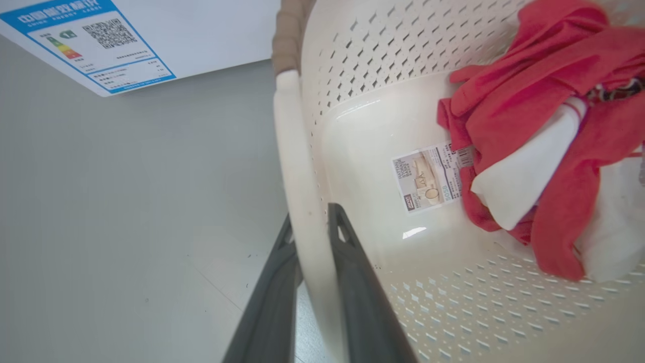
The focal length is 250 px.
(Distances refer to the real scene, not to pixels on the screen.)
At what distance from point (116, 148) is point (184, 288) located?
5.45 inches

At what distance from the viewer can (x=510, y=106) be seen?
18.2cm

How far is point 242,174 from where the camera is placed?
8.72 inches

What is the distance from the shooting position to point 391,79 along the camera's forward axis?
219 mm

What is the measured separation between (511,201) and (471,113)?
82mm

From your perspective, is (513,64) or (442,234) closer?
(513,64)

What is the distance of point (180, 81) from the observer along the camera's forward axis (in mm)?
221

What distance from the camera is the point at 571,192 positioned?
16.1 cm

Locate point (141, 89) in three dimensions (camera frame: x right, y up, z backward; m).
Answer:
(-0.162, 0.076, -0.216)

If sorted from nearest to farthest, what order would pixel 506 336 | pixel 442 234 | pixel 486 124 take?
pixel 506 336
pixel 486 124
pixel 442 234

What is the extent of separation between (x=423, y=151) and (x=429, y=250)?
92 mm

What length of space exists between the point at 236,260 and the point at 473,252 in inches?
8.42

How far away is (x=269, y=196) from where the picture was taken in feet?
0.730

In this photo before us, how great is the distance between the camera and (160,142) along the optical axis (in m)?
0.216

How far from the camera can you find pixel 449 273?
0.723 ft

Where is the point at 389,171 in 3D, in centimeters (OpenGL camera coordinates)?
(6.4, 0.2, -22.9)

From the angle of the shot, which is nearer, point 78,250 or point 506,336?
point 506,336

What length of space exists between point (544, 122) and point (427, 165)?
0.301 ft

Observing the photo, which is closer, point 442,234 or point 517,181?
point 517,181

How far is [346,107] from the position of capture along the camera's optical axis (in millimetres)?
222

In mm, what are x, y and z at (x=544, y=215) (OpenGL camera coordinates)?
(164, -31, -172)

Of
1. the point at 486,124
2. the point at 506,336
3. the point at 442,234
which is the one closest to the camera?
the point at 506,336
